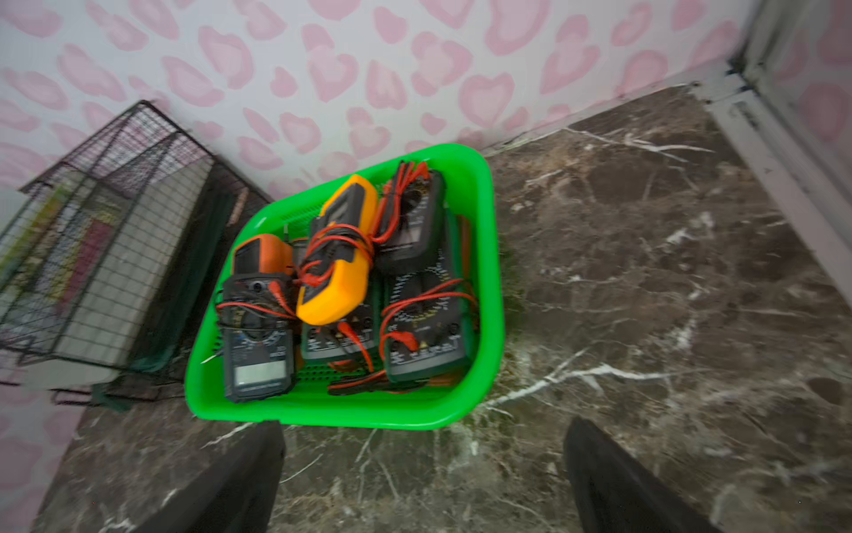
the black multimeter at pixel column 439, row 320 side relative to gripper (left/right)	right
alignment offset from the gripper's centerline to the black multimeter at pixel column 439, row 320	right: 1.3 centimetres and down: 6.5 centimetres
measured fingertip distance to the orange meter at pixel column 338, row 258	18.0 centimetres
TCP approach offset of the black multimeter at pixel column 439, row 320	14.8 centimetres
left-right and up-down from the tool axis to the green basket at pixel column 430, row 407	right: 0.5 centimetres and down: 9.7 centimetres
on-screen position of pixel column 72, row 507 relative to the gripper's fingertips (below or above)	below
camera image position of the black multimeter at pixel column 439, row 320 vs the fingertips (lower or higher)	higher
